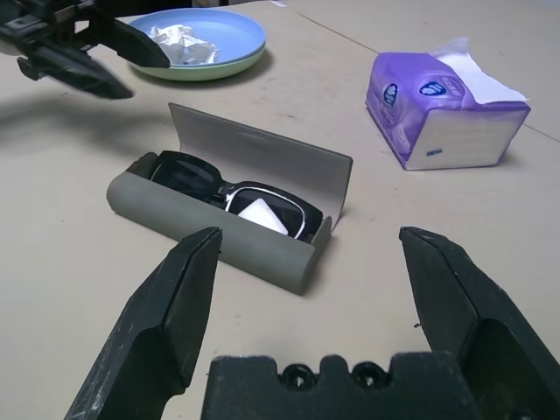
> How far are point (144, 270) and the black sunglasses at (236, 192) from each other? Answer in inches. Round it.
3 inches.
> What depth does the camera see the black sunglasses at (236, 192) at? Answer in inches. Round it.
9 inches.
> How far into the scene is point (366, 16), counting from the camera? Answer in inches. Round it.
26 inches.
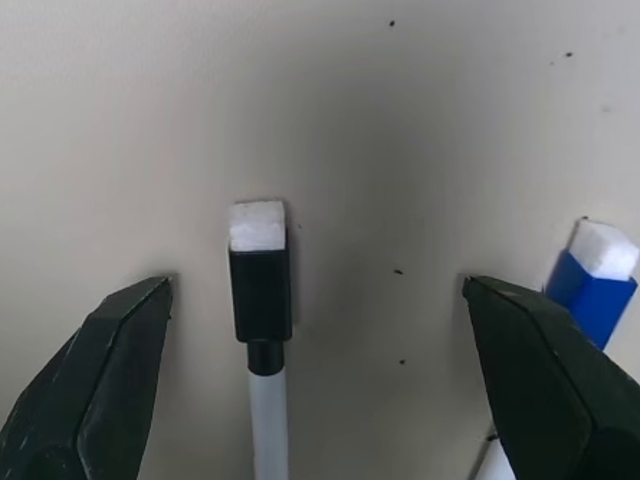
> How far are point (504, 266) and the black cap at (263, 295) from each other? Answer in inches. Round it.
2 inches.
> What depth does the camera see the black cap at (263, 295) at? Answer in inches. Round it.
5 inches.
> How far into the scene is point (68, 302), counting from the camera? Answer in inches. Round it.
5 inches.
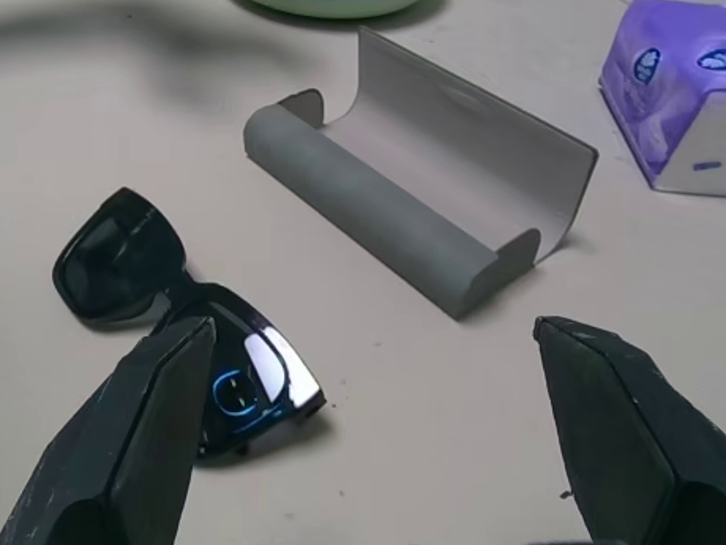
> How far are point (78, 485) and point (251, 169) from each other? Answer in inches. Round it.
10 inches.
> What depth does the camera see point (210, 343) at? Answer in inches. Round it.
5 inches.
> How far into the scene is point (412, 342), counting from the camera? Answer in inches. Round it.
10 inches.
